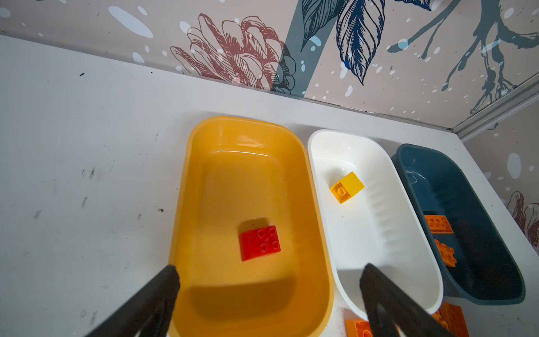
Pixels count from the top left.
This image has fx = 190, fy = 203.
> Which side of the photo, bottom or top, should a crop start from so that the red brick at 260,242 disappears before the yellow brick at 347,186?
Bottom
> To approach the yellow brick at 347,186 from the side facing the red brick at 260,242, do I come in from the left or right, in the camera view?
Left
